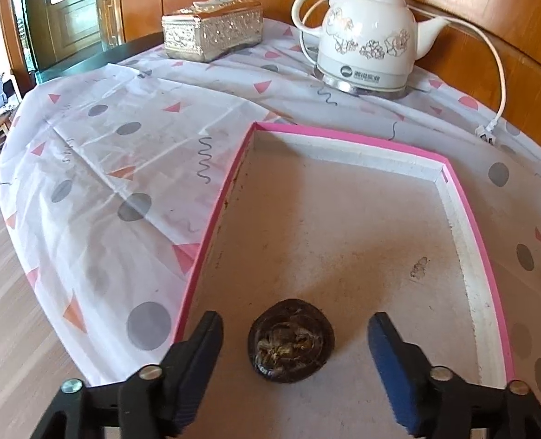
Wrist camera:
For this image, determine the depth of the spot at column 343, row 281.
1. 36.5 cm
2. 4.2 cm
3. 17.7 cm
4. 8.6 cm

3. 17.7 cm

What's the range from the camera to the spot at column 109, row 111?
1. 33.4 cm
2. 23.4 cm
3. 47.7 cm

1. 33.4 cm

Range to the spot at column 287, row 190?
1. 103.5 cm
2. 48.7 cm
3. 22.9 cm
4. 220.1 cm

3. 22.9 cm

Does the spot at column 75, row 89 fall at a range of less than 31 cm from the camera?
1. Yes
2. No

2. No

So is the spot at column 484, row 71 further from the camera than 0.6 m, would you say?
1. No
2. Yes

1. No

